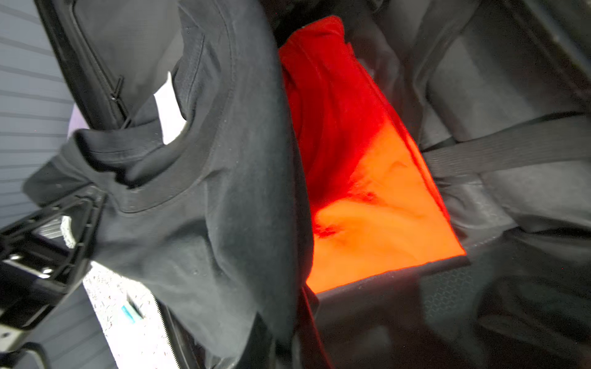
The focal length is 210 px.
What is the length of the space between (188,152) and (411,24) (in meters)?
0.171

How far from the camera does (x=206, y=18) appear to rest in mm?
126

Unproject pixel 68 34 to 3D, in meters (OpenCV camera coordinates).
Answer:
(-0.324, -0.205, 0.309)

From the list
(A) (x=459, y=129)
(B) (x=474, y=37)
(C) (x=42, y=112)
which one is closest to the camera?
(B) (x=474, y=37)

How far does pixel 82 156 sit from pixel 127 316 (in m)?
0.559

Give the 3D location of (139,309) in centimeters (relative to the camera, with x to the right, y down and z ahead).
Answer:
(-37.3, 31.4, 53.4)

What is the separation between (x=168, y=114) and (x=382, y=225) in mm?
183

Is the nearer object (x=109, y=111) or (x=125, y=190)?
(x=125, y=190)

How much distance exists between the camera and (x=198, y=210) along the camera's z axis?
0.468ft

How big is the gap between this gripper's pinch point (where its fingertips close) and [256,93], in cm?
9.3

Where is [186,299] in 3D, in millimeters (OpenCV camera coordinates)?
(-72, 83, 153)

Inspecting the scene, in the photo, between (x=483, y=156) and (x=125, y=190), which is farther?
(x=125, y=190)

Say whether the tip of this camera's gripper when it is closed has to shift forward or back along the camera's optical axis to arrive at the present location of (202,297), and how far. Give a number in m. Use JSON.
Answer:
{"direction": "forward", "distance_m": 0.050}

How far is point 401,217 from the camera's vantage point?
161 mm

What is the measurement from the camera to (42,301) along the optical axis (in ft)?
0.527

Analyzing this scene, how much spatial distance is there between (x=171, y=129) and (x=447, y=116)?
0.631 feet

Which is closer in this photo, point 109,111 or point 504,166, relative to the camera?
point 504,166

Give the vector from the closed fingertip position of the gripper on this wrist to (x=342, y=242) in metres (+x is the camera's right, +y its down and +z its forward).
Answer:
(0.053, 0.002, 0.091)

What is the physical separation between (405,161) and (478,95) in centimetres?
5.4

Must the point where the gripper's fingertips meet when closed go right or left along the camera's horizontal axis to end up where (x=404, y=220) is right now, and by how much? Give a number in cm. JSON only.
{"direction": "right", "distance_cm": 9.4}

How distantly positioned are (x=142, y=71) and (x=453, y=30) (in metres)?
0.308

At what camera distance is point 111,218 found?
0.180 metres

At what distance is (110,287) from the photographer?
23.83 inches

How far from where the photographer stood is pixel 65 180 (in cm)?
17.5

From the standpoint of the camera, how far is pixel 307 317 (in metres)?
0.073

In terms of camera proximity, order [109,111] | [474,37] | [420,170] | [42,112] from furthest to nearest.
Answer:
[42,112], [109,111], [420,170], [474,37]

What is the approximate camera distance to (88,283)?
2.275 feet
